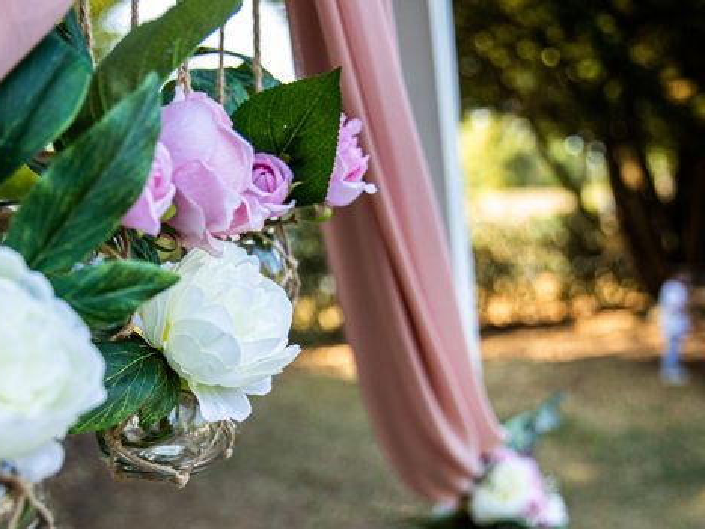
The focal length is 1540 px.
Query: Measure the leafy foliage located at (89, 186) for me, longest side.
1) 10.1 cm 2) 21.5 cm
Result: 1
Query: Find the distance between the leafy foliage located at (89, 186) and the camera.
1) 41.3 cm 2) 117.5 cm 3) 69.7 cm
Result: 3
